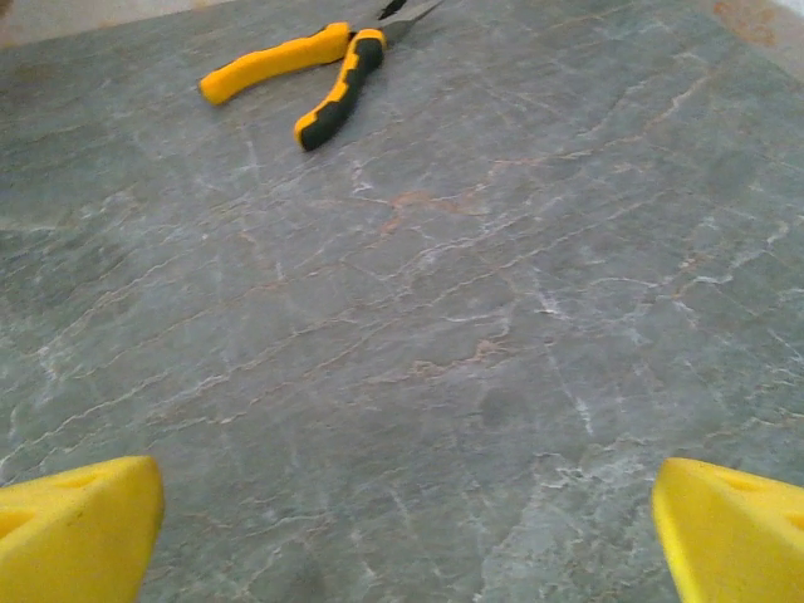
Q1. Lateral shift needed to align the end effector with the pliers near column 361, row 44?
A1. Maybe 0.026 m left.

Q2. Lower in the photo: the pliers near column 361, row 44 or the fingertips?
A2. In the photo, the fingertips appear lower than the pliers near column 361, row 44.

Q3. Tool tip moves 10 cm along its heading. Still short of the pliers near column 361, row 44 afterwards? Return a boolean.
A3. true

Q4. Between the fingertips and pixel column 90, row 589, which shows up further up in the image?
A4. In the image, the fingertips appear further up.

